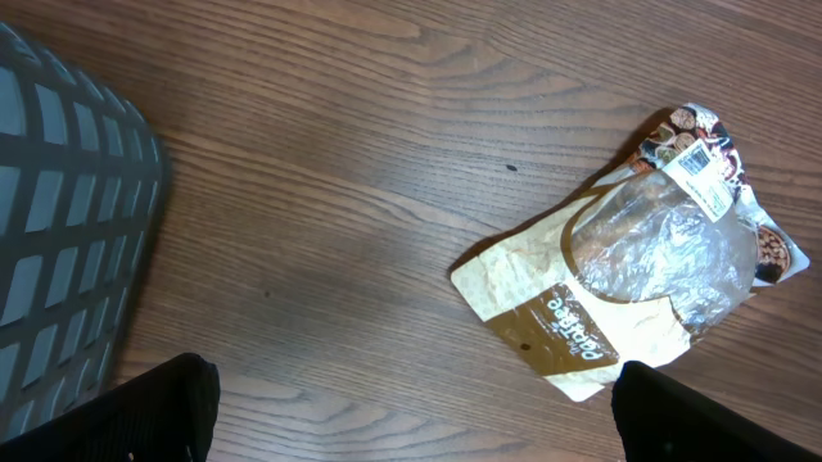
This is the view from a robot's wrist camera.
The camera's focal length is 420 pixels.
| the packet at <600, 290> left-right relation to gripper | right |
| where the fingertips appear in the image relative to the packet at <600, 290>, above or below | below |
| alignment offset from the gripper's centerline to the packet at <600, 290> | 12.6 centimetres to the right; 8.6 centimetres down |
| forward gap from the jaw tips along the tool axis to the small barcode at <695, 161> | 21.0 centimetres |
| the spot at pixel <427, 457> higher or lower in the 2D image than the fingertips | lower |
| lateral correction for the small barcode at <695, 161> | right |
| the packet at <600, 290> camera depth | 27.9 centimetres |
